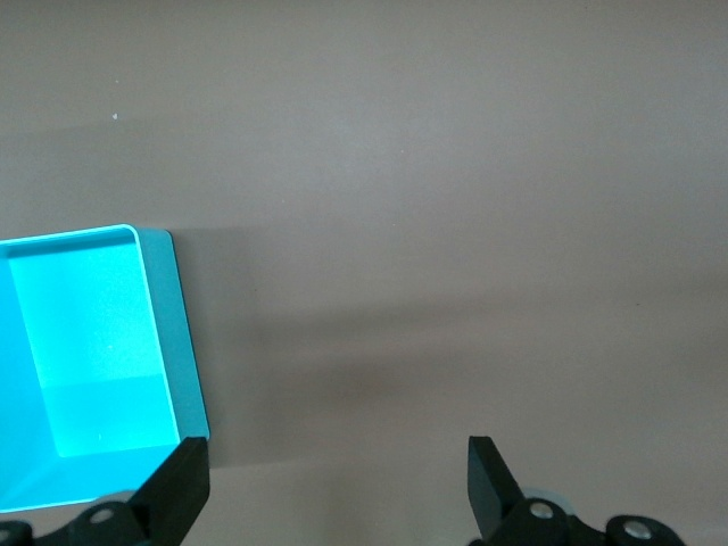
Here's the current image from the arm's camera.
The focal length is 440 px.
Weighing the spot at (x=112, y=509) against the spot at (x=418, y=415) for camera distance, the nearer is the spot at (x=112, y=509).
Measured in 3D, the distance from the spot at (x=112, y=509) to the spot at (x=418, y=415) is 548 mm.
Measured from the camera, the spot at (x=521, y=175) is 563 mm away.
